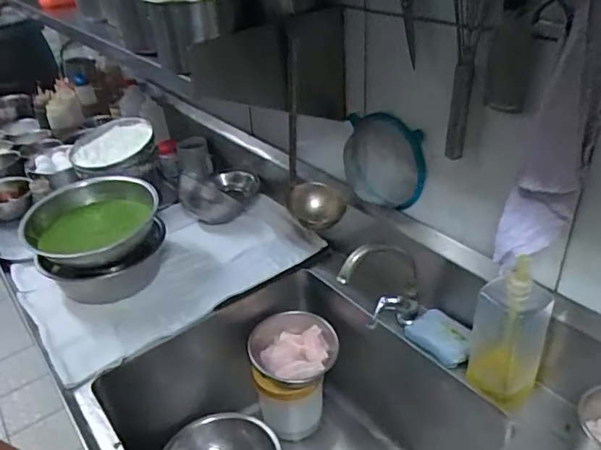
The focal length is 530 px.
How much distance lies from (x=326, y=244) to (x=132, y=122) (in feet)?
2.209

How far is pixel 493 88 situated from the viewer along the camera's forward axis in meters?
0.776

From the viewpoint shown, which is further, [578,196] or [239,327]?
[239,327]

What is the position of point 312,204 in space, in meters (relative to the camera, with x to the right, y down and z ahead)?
(0.025, -0.043, 1.098)

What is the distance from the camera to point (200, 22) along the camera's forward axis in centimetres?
78.7

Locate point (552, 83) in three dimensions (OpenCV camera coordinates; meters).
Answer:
(0.318, -0.179, 0.669)

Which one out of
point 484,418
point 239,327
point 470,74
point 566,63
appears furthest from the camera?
point 239,327

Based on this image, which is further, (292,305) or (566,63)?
(292,305)

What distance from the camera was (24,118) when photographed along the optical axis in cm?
190.2

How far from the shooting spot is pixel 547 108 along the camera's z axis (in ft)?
2.249

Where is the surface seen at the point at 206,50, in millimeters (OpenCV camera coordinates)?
(-147, -275, 830)

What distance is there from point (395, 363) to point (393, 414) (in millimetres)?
128

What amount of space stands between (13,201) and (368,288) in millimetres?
1065

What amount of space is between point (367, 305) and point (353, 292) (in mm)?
38

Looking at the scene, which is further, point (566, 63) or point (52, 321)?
point (52, 321)

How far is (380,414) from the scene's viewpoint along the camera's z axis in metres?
1.179

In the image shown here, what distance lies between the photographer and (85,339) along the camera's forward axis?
1063 mm

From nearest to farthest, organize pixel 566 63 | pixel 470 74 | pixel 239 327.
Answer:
1. pixel 566 63
2. pixel 470 74
3. pixel 239 327

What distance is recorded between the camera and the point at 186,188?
1.268 meters

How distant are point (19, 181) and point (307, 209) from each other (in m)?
0.938

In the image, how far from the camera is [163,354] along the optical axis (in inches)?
47.91

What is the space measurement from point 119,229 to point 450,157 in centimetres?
66.5

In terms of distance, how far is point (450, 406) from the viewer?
3.531 ft
